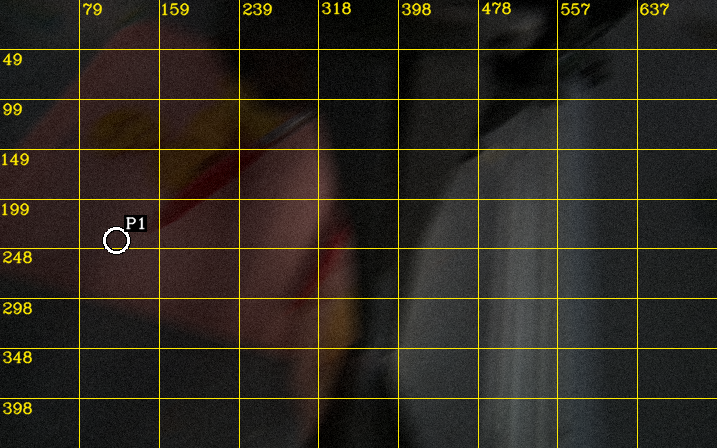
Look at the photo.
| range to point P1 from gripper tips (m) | 0.214 |
